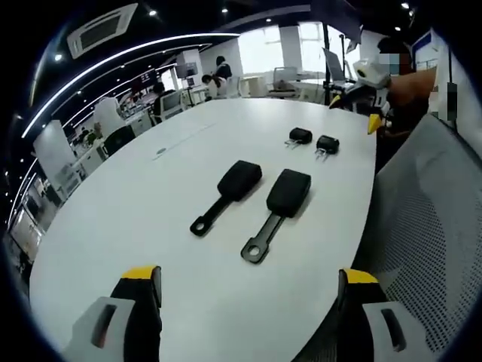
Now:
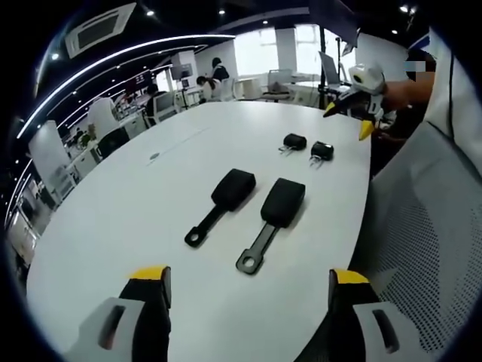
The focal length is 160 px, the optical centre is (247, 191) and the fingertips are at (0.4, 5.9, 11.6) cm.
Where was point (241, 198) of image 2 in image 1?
[247, 189]
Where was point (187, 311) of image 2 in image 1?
[189, 299]
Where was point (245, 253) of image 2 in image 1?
[251, 242]
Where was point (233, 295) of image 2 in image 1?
[238, 283]
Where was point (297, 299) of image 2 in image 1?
[302, 289]
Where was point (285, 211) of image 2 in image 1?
[290, 201]
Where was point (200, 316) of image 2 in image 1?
[203, 304]
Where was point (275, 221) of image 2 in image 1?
[280, 211]
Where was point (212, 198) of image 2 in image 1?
[218, 189]
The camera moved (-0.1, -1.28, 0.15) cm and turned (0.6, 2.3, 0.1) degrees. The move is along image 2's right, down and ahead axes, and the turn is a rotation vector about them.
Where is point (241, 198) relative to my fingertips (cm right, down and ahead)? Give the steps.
In image 1: (247, 189)
Lens distortion: small
Corrected for the turn = (247, 189) rotated by (-0.6, -2.3, -0.1) degrees = (241, 191)
Shift in y = 191 - 198 = -7 px, too small to triangulate
Depth ≈ 26.3 cm
Right of the camera = (x - centre x) * depth / focal length = (241 - 247) * 26.3 / 160 = -1.0 cm
Down from the camera = (y - centre y) * depth / focal length = (198 - 191) * 26.3 / 160 = 1.2 cm
Offset = (right, down, depth) - fingertips = (-1.0, 1.2, 26.3) - (0.4, 5.9, 11.6) = (-1.4, -4.7, 14.7) cm
Is that point where the fingertips would close? no
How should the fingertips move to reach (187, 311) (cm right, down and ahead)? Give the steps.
In image 1: (189, 299)
Lens distortion: too large to triangulate
Depth ≈ 14.4 cm
Right of the camera ≈ -7.4 cm
Down from the camera ≈ 14.5 cm
Offset = (right, down, depth) - fingertips = (-7.4, 14.5, 14.4) - (0.4, 5.9, 11.6) = (-7.8, 8.6, 2.8) cm
Is that point where the fingertips would close? no
